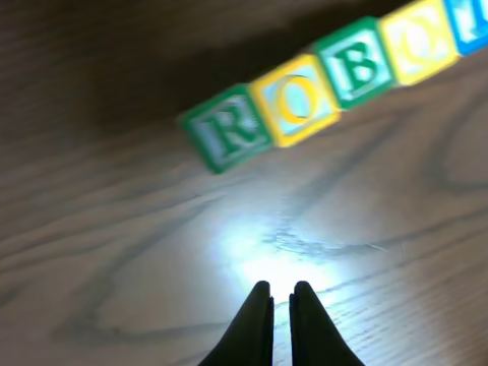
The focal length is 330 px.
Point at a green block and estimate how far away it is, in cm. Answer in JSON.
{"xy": [350, 51], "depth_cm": 13.7}
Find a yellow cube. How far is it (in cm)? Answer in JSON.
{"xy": [415, 28], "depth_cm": 14.0}
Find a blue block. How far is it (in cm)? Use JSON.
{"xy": [481, 16], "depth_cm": 14.5}
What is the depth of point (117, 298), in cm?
16.9
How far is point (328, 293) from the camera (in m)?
0.195
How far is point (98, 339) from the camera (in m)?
0.172
